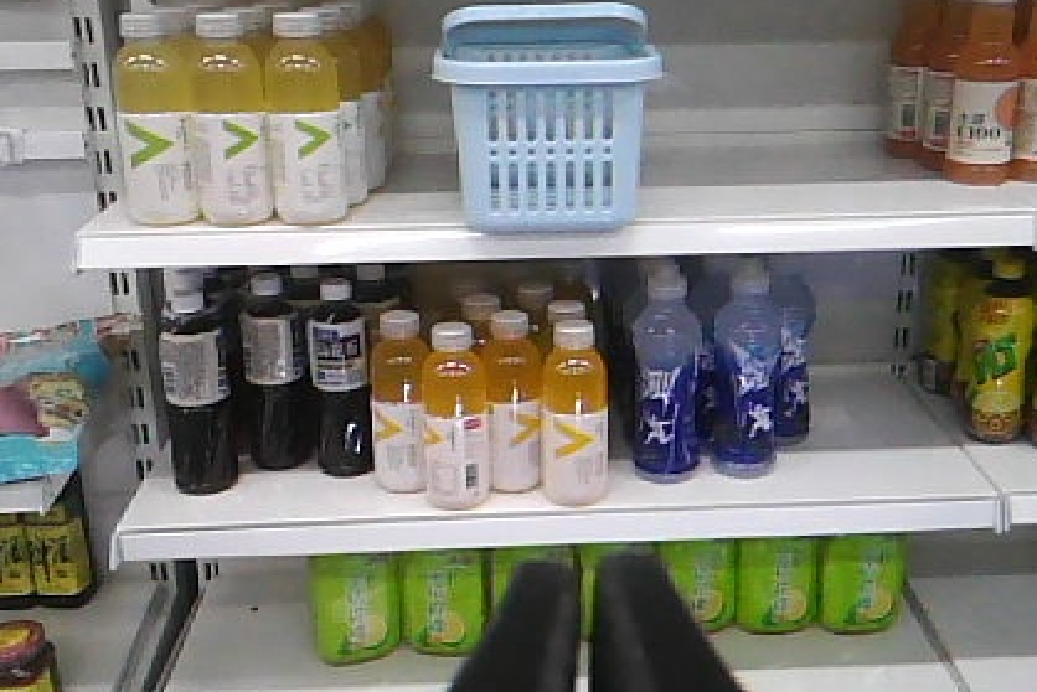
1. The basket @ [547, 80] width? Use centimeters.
Around 14.5 centimeters across.
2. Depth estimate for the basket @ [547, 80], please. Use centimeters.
The camera is 102.8 centimeters from the basket @ [547, 80].
